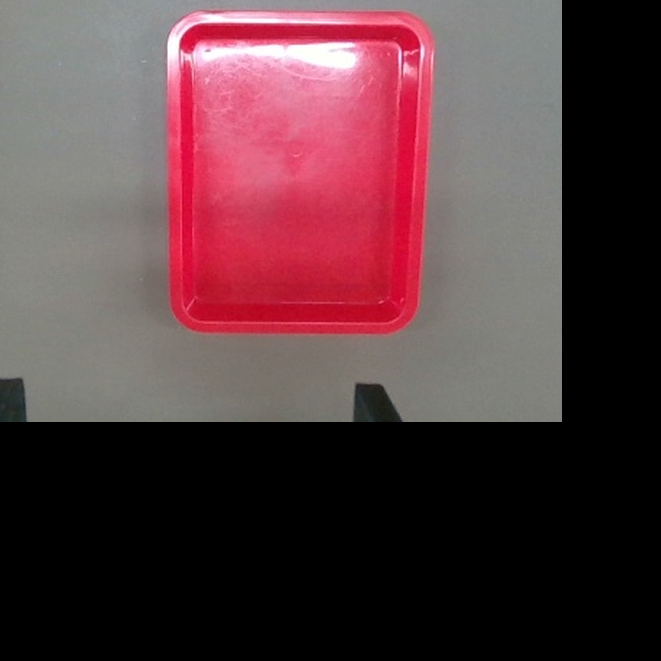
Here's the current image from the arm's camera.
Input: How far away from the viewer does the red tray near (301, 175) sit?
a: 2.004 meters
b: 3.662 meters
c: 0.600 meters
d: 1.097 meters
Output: c
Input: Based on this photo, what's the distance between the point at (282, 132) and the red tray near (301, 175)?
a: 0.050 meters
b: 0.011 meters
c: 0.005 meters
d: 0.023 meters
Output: a
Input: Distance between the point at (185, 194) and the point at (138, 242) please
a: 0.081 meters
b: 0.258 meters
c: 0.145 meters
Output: a
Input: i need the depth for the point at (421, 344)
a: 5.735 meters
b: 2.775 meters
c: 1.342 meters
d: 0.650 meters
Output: d
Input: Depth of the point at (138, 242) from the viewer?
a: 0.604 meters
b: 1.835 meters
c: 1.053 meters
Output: a
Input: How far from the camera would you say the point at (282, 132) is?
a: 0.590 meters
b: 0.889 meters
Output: a
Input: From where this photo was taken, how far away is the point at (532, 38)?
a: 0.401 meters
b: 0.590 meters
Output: b
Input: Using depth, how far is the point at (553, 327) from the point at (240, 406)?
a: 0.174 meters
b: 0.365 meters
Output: b
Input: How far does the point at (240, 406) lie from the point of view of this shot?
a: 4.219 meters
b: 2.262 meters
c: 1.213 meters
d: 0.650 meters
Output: d
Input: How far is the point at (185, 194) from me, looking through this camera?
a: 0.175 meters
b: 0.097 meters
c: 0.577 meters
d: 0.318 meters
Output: c
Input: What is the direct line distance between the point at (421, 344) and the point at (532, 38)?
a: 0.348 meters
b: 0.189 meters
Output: a
